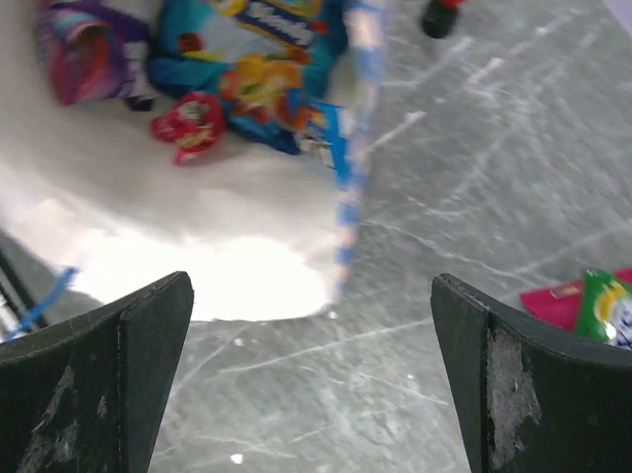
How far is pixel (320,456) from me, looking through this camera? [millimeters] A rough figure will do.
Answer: 385
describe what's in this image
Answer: Two dark gripper fingers are over a grey marbled surface, near a white blue-edged container holding colorful packets, with more packets off to the right.
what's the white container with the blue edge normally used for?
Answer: Holding or carrying items
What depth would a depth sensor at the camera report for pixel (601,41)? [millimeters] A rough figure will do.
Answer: 458
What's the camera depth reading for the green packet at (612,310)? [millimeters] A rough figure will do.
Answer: 363
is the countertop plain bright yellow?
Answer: No, it's grey with a marbled look
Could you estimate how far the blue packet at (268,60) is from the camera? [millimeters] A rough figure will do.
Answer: 371
